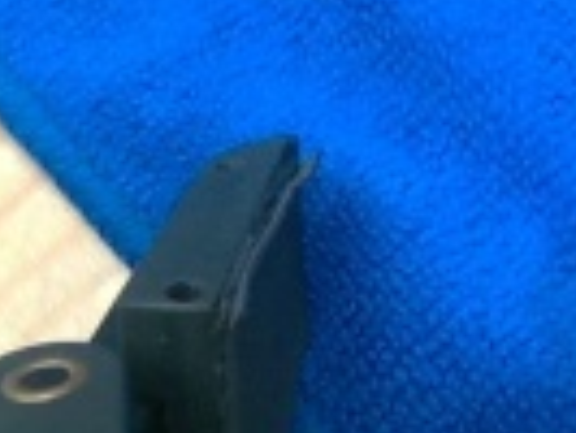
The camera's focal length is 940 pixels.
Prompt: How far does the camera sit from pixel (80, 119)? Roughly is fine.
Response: 13 centimetres.

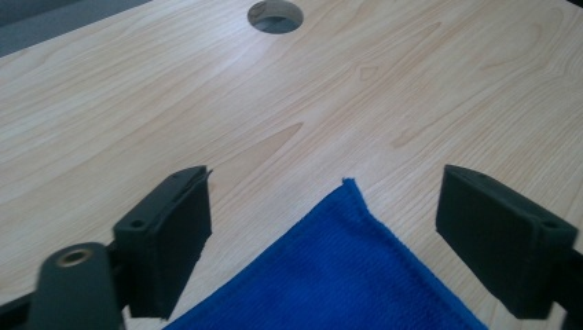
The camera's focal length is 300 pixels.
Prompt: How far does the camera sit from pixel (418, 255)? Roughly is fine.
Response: 16 centimetres.

